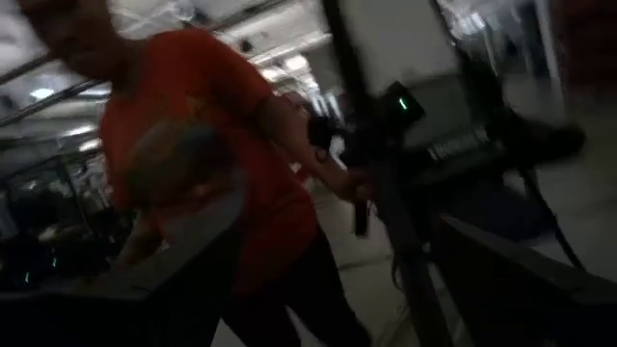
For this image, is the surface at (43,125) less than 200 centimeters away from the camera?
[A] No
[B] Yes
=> [A]
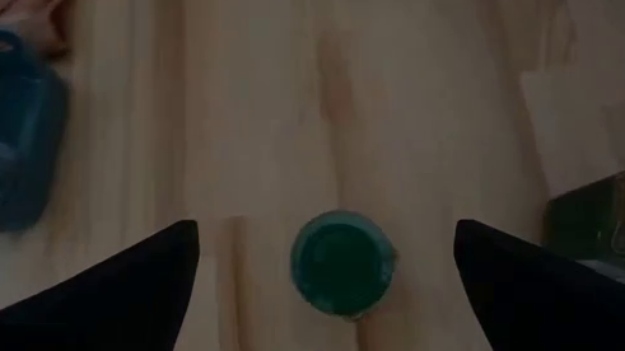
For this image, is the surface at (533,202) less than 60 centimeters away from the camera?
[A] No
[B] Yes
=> [B]
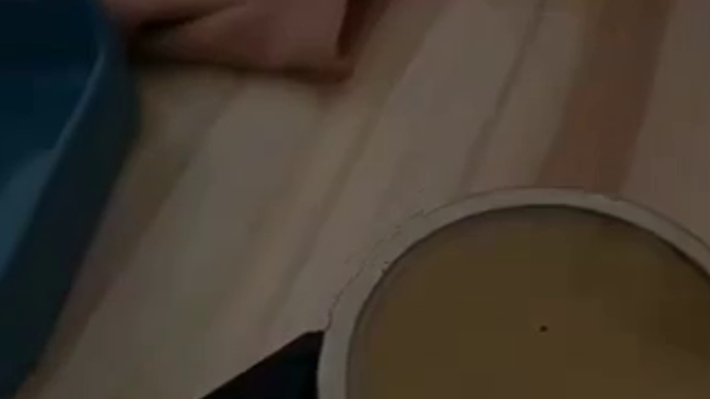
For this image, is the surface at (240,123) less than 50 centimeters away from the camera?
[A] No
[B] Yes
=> [B]
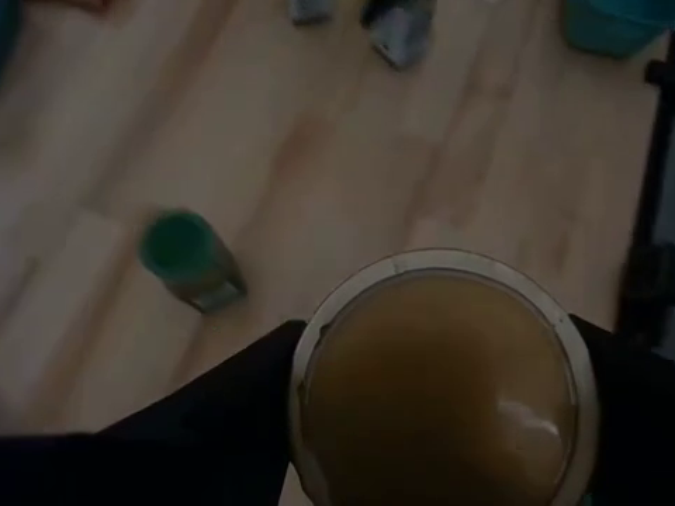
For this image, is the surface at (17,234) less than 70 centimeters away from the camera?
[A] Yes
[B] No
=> [A]
